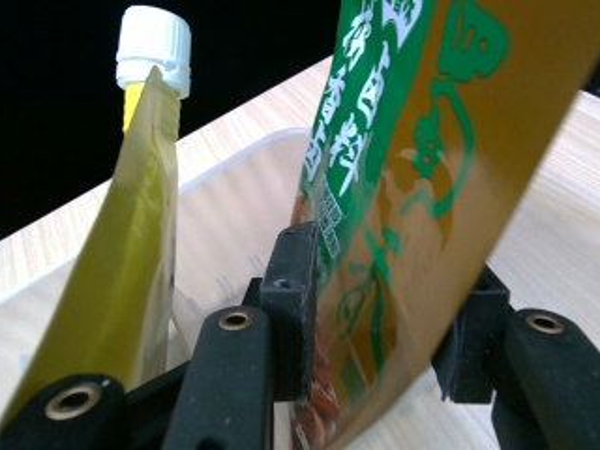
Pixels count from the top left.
Report the point-to-point distance between point [222, 107] and point [195, 282]. Report lengths in inches. About 22.1 inches.
How much is the distance from point [285, 147] to point [21, 265]? Report lengths in inches. About 10.8 inches.
Guess how far point [21, 265] is from the lens. Report lengths in inches. About 14.2 inches.
Depth of point [222, 107] from the viewer? Report lengths in inches. About 29.8 inches.
I'd like the distance from the camera to point [310, 74]. Report lengths in inches. About 16.8 inches.
I want to know how far point [254, 327] is from the camera. Report lengths in inches. About 2.6 inches.
point [195, 282] further than 20 inches from cam No.
